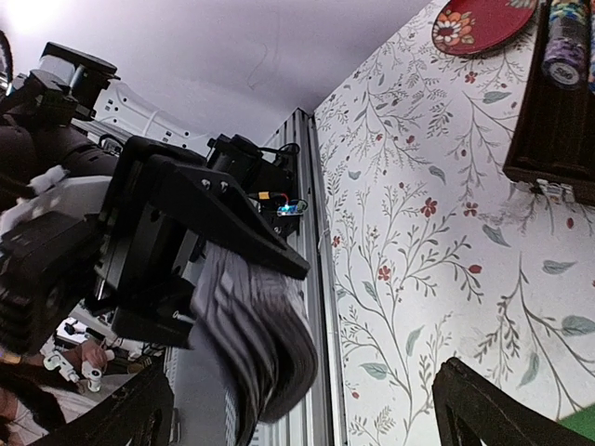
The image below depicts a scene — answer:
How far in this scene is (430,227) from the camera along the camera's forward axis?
0.28 meters

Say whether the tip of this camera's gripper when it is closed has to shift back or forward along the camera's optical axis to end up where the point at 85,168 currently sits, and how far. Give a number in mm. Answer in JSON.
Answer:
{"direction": "forward", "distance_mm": 56}

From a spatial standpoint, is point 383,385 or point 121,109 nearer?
point 383,385

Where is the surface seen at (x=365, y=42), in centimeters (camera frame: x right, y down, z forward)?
(12.8, -34.2, 53.2)

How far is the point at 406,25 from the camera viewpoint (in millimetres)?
442

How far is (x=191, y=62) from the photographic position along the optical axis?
1.865 feet

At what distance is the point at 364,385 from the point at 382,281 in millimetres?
101

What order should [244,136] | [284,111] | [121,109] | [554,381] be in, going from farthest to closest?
[244,136] → [284,111] → [121,109] → [554,381]

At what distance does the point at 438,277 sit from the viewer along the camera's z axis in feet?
0.81

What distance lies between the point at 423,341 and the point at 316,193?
0.27m

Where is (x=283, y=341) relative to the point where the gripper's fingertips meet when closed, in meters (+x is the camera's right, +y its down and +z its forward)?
(-0.007, -0.013, 0.006)

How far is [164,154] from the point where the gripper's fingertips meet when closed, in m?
0.12

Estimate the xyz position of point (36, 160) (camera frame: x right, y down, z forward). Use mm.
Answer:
(-148, -34, 134)

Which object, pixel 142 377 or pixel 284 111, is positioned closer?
pixel 142 377

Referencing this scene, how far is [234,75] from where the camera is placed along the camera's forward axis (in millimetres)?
596

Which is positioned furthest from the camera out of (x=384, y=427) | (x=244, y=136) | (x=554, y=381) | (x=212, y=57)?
(x=244, y=136)

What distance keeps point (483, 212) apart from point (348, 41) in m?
0.45

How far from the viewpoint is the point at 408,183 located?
321 mm

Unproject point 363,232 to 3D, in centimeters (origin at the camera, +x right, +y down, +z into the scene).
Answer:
(7.2, 1.3, 34.6)

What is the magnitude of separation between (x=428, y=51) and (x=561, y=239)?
319 mm

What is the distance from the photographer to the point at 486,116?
263 millimetres

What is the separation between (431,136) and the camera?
316mm

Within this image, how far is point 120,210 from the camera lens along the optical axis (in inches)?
5.26

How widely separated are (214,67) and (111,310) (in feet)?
1.87

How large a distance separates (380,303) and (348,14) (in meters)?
0.50

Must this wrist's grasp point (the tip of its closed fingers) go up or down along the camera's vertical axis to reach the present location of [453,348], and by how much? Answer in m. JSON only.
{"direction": "down", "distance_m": 0.045}

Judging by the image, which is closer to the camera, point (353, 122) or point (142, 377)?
point (142, 377)
